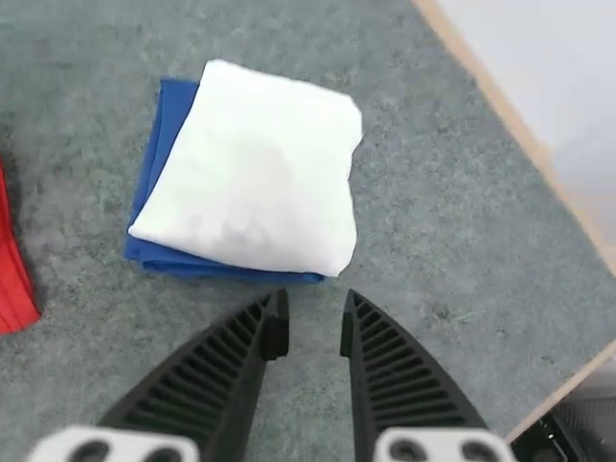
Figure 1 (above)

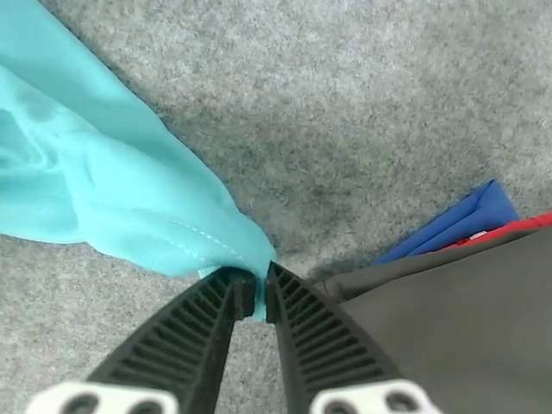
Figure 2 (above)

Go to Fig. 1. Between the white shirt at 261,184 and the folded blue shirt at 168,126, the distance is 3.0 inches.
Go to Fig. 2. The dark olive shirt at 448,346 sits 7.9 inches from the camera.
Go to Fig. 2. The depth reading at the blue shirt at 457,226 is 9.6 inches.
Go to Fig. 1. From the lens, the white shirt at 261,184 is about 11.0 inches away.
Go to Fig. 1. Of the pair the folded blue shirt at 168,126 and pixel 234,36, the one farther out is pixel 234,36.
